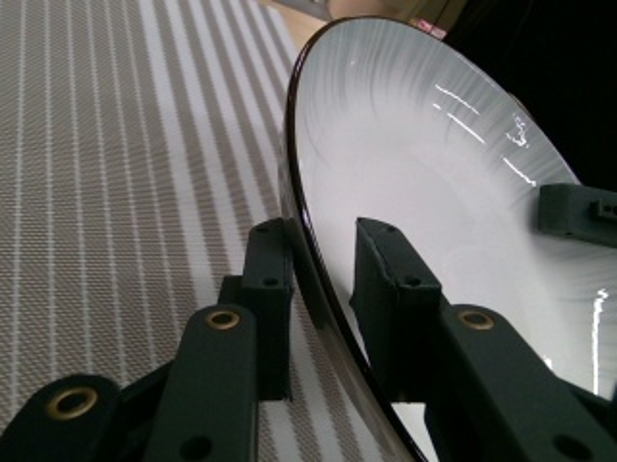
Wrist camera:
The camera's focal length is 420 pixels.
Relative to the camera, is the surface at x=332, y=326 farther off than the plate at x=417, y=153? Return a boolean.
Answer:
False
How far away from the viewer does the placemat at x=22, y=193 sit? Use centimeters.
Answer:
Maybe 18.7 centimeters.
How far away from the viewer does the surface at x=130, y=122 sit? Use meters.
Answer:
I'd say 0.244 meters.
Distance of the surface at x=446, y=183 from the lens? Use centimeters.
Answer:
Estimated at 19.5 centimeters.
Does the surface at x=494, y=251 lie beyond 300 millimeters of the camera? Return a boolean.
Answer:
False
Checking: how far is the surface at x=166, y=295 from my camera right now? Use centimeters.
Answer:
It's 19.8 centimeters away.
